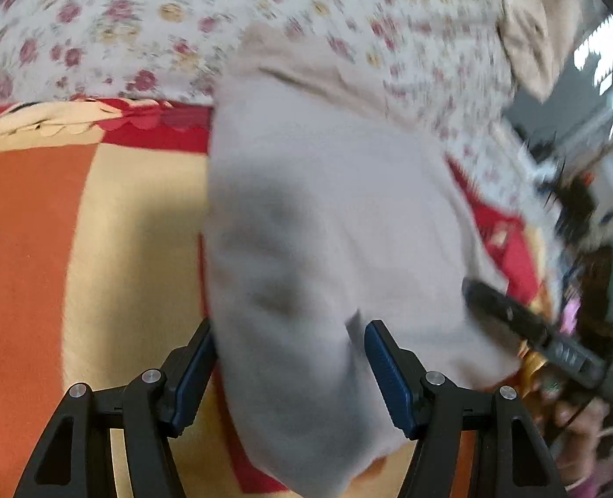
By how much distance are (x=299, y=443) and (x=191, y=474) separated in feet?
0.19

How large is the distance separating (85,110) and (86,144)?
0.06m

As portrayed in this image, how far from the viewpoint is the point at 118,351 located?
0.350 feet

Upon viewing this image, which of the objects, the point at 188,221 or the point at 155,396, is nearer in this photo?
the point at 155,396

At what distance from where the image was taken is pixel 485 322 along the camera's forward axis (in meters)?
0.16

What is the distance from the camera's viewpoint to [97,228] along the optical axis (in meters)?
0.13

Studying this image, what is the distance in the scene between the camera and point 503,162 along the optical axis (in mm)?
417

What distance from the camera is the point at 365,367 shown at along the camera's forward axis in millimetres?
103

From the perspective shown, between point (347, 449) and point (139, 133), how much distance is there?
280 mm

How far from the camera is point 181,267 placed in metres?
0.15

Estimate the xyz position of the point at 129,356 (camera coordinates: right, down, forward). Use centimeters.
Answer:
(-9.0, 5.5, 10.8)

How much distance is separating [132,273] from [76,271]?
37mm

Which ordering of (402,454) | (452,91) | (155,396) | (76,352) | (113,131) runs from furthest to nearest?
(452,91), (113,131), (402,454), (76,352), (155,396)

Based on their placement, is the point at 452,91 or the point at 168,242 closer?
the point at 168,242

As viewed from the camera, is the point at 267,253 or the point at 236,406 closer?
the point at 236,406

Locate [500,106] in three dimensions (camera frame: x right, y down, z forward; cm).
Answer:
(52.9, -39.1, 51.4)

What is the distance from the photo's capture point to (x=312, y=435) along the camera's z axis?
0.281 feet

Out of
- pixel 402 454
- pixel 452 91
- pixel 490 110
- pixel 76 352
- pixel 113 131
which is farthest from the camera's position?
pixel 490 110

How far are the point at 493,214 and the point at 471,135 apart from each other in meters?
0.19

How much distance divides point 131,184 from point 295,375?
0.554ft

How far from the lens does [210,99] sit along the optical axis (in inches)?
9.71

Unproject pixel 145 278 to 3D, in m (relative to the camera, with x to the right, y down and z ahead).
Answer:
(-0.092, 0.016, 0.135)

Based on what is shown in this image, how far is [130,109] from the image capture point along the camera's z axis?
20.8 cm
